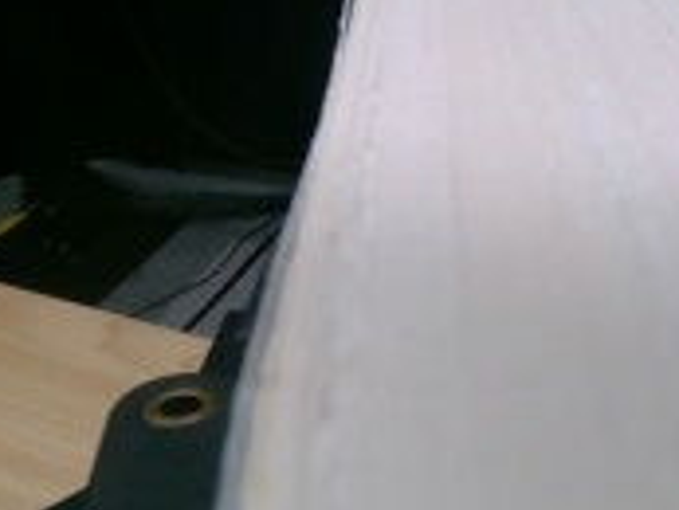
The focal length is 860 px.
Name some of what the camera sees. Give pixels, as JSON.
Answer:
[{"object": "thick white book", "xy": [622, 241]}]

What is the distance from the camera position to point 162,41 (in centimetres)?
138.6

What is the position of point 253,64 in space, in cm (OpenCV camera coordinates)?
(-13.9, -31.4, 140.9)

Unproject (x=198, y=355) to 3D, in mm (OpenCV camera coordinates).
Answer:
(-64, 46, 409)

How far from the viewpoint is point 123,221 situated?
5.122ft

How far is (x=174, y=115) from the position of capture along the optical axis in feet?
4.796

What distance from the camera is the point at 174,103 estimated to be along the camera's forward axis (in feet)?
4.719

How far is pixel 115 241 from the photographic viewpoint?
1.513 metres

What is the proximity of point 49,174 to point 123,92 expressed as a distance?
0.195 m

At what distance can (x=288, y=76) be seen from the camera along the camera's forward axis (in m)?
1.422

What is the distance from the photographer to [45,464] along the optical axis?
36.3cm

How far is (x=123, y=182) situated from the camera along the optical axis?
5.001 ft

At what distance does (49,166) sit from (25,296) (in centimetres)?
109.1
